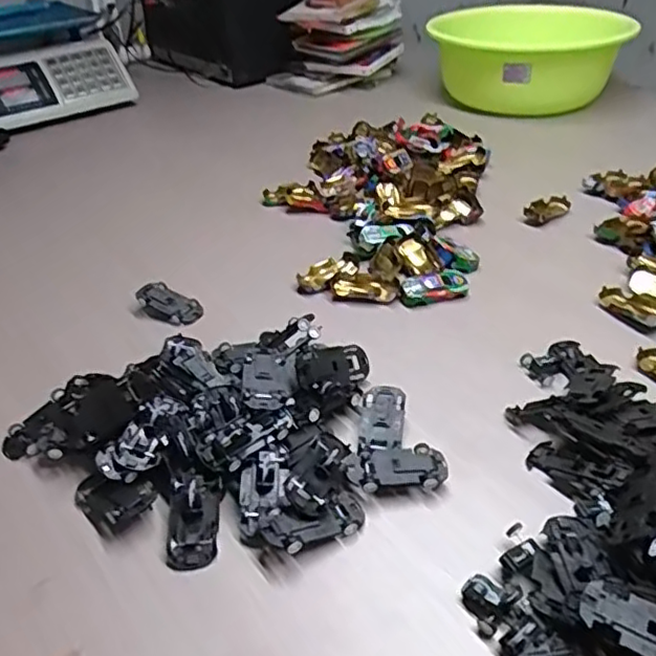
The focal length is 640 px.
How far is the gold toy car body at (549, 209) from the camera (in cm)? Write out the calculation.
Opposite edges: (523, 221), (570, 201)
True size ~ 5.7 cm
Apparent size = sqrt((570 - 523)**2 + (221 - 201)**2) = 51 px
Distance from the camera = focal length * true size / apparent size = 640 * 5.7 / 51 = 71.5 cm
